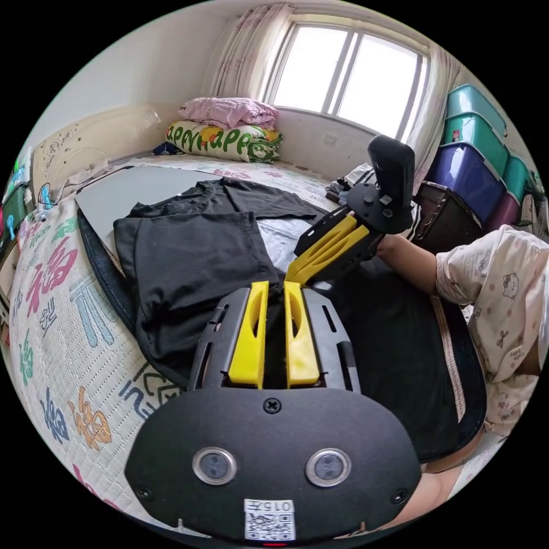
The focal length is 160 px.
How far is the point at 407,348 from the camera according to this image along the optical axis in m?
0.229

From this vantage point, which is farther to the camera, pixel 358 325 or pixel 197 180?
pixel 197 180

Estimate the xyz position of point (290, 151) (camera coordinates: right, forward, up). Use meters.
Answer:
(0.173, 1.520, 1.494)

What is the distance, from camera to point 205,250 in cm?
27.1

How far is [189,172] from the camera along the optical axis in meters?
0.640

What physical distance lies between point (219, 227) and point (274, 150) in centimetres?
173.9

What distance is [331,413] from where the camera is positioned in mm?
42

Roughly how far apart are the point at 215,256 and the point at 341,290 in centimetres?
23.7

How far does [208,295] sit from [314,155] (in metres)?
1.952

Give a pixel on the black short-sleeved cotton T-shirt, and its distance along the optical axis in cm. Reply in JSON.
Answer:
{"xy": [194, 258], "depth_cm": 25.1}

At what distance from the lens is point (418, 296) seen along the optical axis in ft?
1.083

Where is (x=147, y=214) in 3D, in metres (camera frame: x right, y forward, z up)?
(-0.327, 0.312, 0.169)

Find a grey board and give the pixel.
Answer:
[137, 185]

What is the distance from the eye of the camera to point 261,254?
0.974 ft

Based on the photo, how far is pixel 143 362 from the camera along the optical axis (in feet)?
0.485

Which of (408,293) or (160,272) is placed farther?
(408,293)

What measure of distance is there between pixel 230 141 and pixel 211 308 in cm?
151.6

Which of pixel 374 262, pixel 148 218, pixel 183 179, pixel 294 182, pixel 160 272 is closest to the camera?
pixel 160 272

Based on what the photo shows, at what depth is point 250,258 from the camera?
0.283 meters
